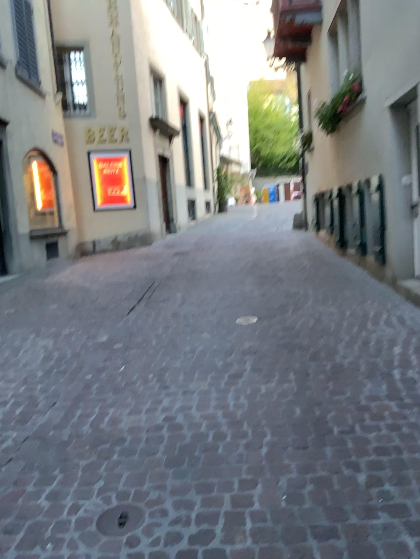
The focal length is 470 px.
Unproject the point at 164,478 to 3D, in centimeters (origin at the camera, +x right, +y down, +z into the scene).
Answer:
(-21, 95, 217)

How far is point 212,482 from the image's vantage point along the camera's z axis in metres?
2.10

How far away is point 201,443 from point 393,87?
12.7ft

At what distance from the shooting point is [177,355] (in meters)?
3.70

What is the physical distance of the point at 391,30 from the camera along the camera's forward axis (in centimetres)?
445

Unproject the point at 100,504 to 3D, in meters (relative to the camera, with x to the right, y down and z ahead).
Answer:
(-0.47, 1.00, 2.02)

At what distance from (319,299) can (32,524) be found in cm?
338

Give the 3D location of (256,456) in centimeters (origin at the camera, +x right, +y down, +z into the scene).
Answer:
(23, 89, 227)

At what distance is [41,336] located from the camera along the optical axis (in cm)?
410

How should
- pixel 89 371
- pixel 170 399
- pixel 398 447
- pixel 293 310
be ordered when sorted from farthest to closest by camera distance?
1. pixel 293 310
2. pixel 89 371
3. pixel 170 399
4. pixel 398 447

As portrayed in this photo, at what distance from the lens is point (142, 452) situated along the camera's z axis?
94.3 inches

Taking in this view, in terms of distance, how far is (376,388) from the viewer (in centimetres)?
281

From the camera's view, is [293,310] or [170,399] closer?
[170,399]

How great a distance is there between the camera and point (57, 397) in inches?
121

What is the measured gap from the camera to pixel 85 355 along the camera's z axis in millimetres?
3727

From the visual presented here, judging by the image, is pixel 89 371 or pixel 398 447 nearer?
pixel 398 447

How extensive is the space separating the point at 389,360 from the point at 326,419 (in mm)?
904

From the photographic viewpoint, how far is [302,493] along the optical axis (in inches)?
77.4

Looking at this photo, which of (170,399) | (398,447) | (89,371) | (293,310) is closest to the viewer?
(398,447)

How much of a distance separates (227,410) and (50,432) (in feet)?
3.33

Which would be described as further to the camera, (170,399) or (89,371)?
(89,371)

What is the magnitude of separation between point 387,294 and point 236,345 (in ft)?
5.72

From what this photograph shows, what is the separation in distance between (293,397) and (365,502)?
0.95 meters
